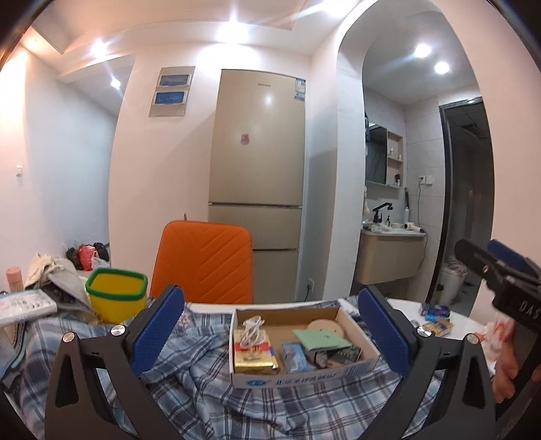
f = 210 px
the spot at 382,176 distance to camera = 1750 mm
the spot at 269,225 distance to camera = 1120 mm
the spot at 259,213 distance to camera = 1098 mm
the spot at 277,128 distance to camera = 1053 mm
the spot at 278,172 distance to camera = 1090 mm
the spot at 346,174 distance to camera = 1261 mm
